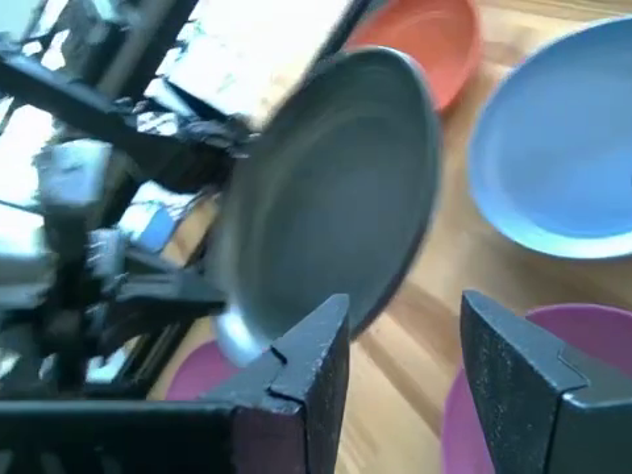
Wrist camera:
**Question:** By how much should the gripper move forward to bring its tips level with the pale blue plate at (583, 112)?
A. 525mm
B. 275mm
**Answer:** B

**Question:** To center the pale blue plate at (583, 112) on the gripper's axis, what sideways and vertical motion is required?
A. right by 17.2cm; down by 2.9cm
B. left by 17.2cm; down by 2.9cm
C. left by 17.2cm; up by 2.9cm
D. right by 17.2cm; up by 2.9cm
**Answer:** D

